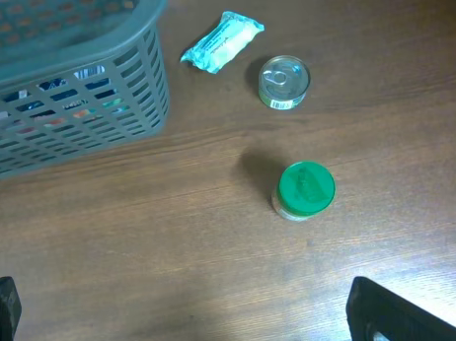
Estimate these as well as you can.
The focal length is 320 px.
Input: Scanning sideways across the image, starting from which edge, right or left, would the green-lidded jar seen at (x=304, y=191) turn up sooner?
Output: right
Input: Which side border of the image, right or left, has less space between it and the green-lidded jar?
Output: right
